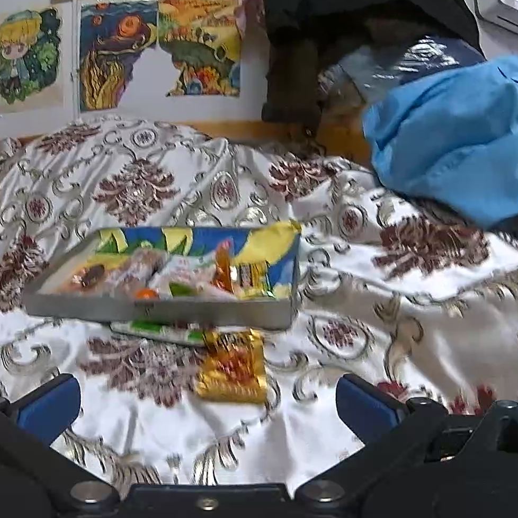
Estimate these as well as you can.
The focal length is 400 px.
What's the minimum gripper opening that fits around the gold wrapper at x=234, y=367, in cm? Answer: 6.1 centimeters.
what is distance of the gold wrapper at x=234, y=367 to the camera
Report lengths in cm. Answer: 37.3 centimeters.
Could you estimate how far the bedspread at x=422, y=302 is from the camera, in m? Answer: 0.343 meters.
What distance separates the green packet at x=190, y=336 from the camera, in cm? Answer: 42.9 centimeters.
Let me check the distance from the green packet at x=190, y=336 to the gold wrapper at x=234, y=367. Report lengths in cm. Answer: 7.5 centimeters.
